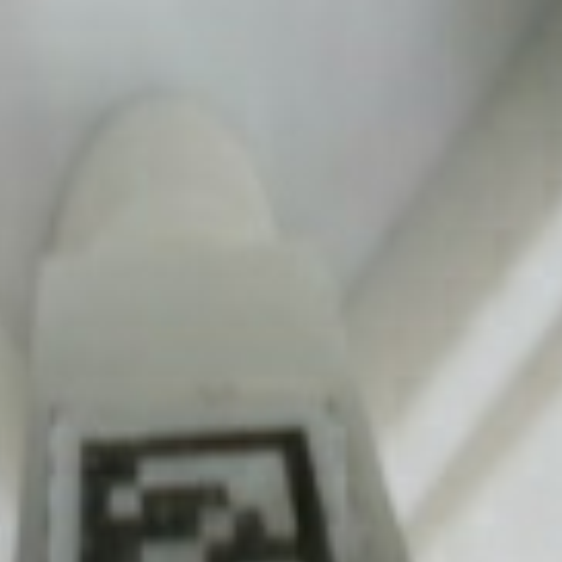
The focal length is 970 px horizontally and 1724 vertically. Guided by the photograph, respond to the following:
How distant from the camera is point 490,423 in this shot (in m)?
0.126

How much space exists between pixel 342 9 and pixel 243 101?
0.051 feet

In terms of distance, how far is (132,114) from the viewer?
0.445ft

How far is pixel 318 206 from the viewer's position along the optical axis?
0.478 ft

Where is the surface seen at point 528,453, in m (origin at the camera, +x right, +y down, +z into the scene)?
(0.031, 0.012, 0.128)

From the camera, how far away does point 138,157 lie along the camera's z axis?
0.413 ft

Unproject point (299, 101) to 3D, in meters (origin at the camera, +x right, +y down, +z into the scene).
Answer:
(0.003, -0.015, 0.142)

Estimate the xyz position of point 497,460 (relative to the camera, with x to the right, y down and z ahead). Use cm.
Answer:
(2.7, 1.3, 12.7)

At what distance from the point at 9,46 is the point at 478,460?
0.070 m

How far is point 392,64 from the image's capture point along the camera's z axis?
14.3 cm

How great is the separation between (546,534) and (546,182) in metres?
0.025

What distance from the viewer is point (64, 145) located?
0.137 meters

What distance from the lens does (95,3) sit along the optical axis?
13.4 centimetres

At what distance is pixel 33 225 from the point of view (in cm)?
13.9

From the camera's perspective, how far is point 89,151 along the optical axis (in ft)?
0.449
